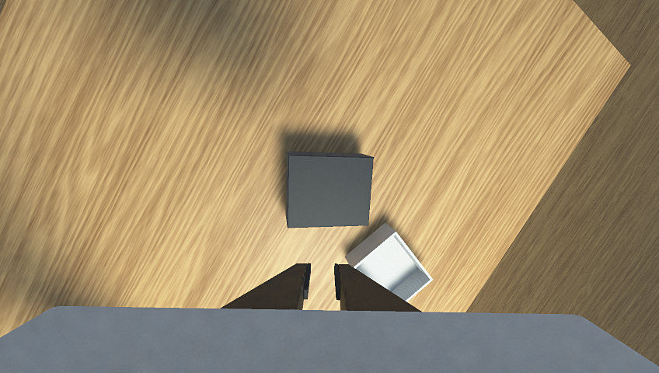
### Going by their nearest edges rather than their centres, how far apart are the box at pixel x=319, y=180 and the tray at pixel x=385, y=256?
36 mm

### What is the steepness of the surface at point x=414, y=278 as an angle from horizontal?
89°

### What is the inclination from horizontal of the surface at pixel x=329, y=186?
0°

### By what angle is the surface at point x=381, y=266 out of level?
0°

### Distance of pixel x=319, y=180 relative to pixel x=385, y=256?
157 mm

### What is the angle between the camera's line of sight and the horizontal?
73°

